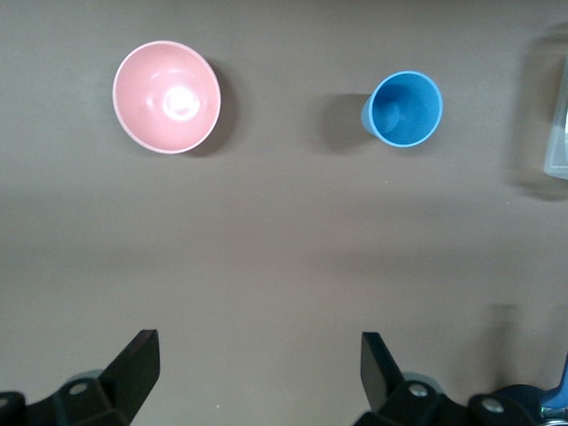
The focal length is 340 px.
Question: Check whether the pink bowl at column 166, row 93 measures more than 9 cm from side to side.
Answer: yep

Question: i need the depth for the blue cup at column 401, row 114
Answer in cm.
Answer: 48 cm

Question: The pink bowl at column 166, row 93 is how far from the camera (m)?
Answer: 0.47 m

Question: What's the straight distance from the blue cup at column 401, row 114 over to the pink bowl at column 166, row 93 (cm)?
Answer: 33 cm

